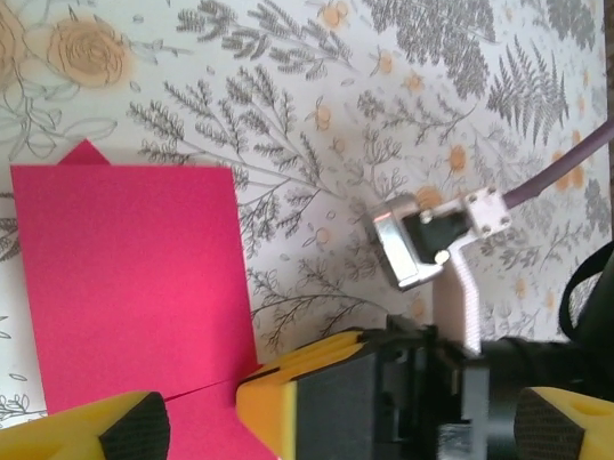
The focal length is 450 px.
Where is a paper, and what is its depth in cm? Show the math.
Pixel: (131, 250)
Edge pixels: (37, 354), (250, 319)
Span in pixels = sqrt((250 - 37)^2 + (354 - 319)^2) = 216 px
True span: about 8.8 cm
Distance from the camera = focal length * true span / span in pixels = 450 * 8.8 / 216 = 18.3 cm
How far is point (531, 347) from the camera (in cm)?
20.5
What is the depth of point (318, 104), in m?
0.253
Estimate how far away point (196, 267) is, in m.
0.198
